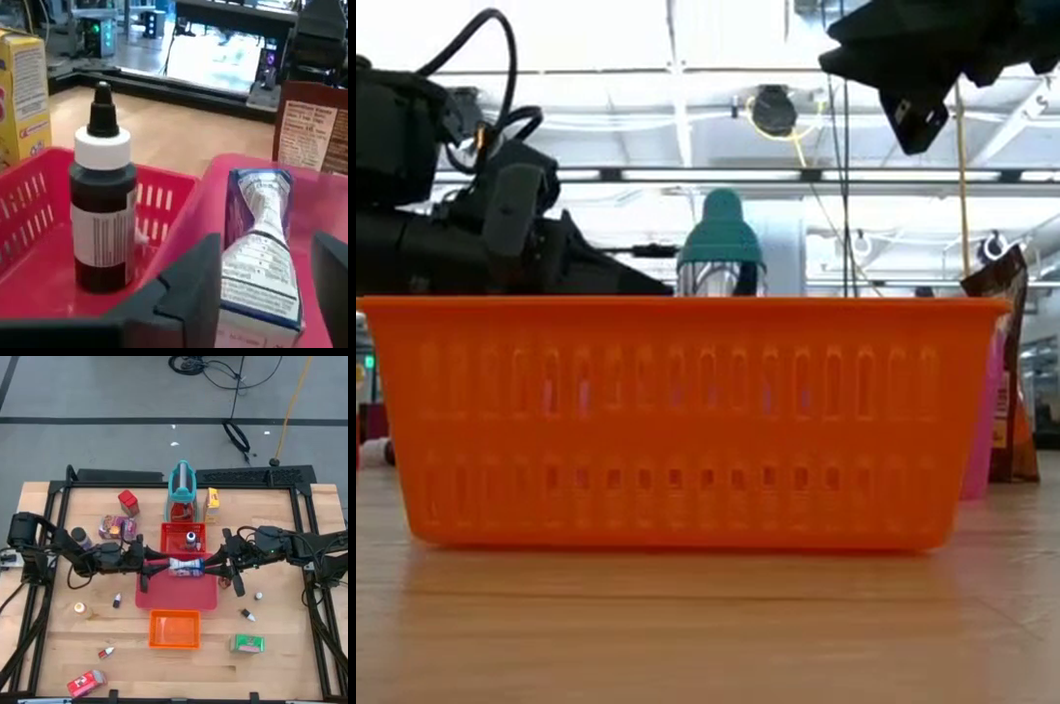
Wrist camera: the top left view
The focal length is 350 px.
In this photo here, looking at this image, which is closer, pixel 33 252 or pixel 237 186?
pixel 237 186

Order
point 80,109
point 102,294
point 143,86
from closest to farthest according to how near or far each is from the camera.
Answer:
1. point 102,294
2. point 80,109
3. point 143,86

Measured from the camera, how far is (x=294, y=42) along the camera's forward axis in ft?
1.617

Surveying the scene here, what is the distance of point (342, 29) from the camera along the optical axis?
1.533ft

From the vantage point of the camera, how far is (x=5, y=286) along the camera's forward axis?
22.0 centimetres

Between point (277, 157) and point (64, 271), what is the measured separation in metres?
0.182

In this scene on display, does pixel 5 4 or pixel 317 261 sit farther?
pixel 5 4

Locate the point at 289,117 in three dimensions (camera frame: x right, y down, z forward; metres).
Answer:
(0.094, -0.046, 0.273)

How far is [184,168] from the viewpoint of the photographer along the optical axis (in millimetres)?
379

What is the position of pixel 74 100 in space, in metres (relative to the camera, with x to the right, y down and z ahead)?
(-0.141, -0.105, 0.539)

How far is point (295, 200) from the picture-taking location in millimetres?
254

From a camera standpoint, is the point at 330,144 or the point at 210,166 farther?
the point at 330,144

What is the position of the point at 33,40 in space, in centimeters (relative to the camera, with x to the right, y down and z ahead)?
(-9.6, -9.4, 26.6)

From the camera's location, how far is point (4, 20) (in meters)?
4.136

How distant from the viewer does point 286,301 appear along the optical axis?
0.120m

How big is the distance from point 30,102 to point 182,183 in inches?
5.13

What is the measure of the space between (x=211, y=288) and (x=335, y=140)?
22.5cm

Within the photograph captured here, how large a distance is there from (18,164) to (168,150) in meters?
0.203

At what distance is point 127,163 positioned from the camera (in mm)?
190

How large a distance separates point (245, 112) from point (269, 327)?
463 mm

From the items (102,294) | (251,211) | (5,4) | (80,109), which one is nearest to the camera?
(251,211)

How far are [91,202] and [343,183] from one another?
17.1 cm

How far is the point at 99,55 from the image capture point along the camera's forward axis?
4.343 meters
